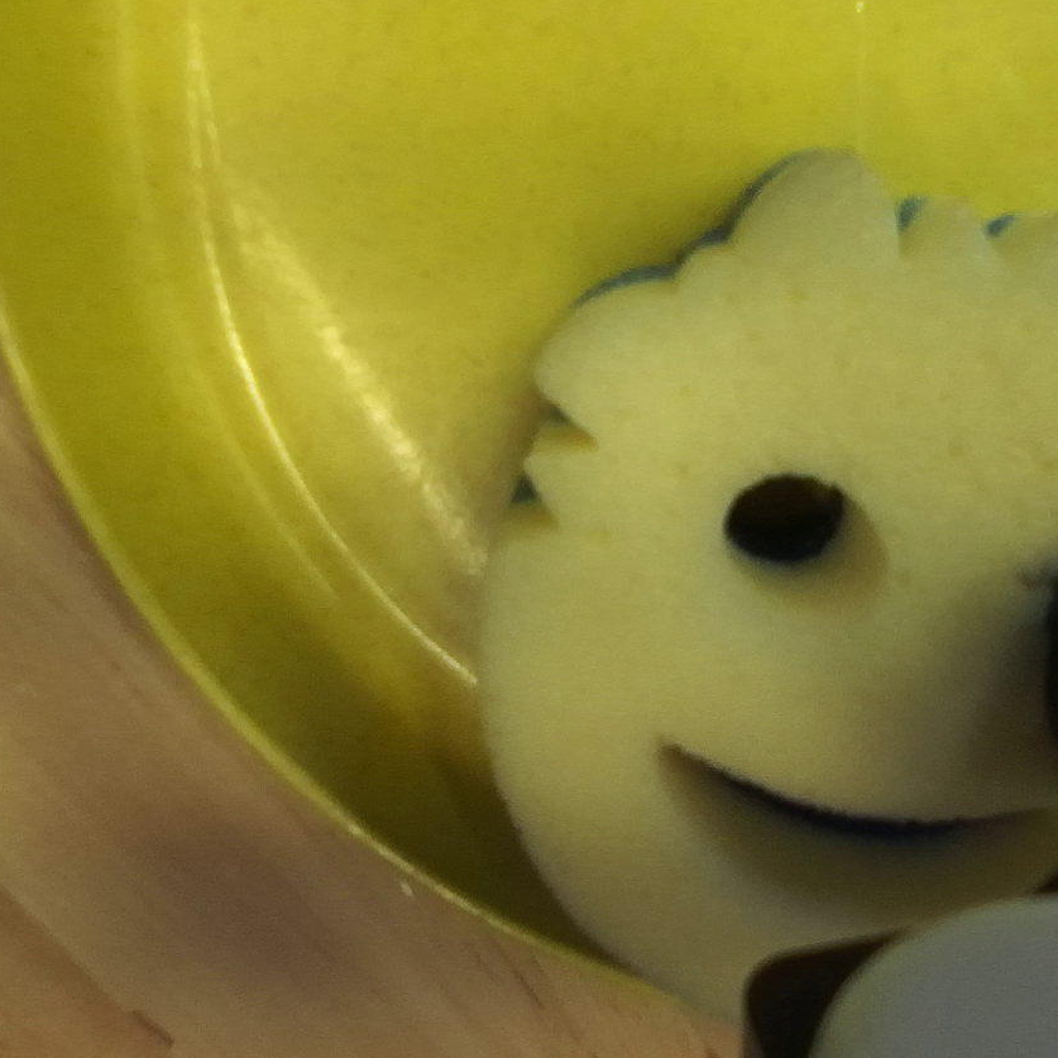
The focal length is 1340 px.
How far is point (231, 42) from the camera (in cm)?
16.5
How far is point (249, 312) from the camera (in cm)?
17.5
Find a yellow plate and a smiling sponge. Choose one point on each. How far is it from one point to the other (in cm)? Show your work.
Yellow plate: pixel (335, 123), depth ≈ 16.8 cm
Smiling sponge: pixel (866, 402), depth ≈ 14.3 cm
Gap across the image ≈ 7.4 cm
Depth gap = 16.8 - 14.3 = 2.5 cm
Total distance = sqrt(gap across the image^2 + depth gap^2) = sqrt(7.4^2 + 2.5^2) = 7.8 cm
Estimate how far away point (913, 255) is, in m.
0.14
